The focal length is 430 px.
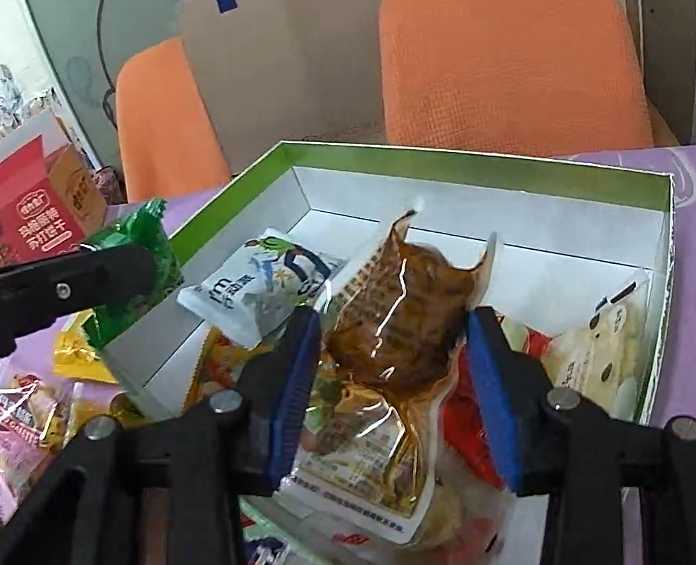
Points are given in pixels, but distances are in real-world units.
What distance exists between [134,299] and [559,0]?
0.570 meters

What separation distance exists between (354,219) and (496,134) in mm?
309

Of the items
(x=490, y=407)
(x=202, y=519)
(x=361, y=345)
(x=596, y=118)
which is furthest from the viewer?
(x=596, y=118)

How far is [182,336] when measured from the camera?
29.6 centimetres

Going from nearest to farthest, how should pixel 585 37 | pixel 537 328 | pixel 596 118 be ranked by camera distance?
1. pixel 537 328
2. pixel 585 37
3. pixel 596 118

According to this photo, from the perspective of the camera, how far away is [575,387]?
0.148 metres

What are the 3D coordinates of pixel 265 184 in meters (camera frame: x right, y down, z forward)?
(-0.064, -0.074, 0.324)

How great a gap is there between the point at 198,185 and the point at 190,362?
2.387 feet

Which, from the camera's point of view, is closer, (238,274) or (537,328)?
(537,328)

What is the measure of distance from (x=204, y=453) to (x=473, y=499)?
0.416ft

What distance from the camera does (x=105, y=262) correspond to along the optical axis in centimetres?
13.3

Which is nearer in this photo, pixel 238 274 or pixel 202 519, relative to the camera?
pixel 202 519

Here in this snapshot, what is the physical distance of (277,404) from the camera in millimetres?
83

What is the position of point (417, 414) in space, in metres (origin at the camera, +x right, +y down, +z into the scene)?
(0.019, 0.038, 0.117)

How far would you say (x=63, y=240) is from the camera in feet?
1.423

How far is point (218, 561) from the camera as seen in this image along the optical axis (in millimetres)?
49

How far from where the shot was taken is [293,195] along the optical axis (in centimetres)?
34.8

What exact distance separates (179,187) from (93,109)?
0.754 metres

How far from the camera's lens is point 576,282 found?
22.6 cm

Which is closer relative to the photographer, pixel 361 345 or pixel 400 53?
pixel 361 345

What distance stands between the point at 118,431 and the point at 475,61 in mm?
565

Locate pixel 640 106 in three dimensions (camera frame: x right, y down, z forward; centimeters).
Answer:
(38.4, -21.9, 43.9)

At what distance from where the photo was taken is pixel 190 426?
76 mm
